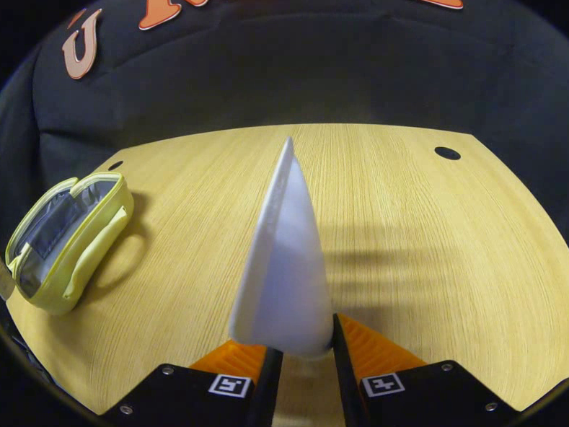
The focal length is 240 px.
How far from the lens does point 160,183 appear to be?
43.8 cm

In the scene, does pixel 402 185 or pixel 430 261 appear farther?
pixel 402 185

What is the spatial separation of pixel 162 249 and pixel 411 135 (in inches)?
21.57

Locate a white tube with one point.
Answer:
[283, 254]

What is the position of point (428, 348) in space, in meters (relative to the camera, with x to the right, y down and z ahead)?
(0.119, 0.129, 0.136)

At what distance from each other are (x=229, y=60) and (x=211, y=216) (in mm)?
403

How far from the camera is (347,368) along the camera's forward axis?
3.11 inches

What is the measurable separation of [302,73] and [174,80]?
327mm

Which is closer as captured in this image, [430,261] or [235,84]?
[430,261]

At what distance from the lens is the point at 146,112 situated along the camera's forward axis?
54.8 centimetres

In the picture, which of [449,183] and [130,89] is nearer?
[449,183]

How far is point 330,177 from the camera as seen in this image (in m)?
0.353

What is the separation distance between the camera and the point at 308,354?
4.38 inches

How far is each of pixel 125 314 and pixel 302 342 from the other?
0.238 m

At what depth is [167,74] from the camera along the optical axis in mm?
433

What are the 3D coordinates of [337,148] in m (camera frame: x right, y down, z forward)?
(0.101, -0.142, 0.424)

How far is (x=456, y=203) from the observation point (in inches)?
10.40

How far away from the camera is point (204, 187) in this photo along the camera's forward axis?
39.4cm
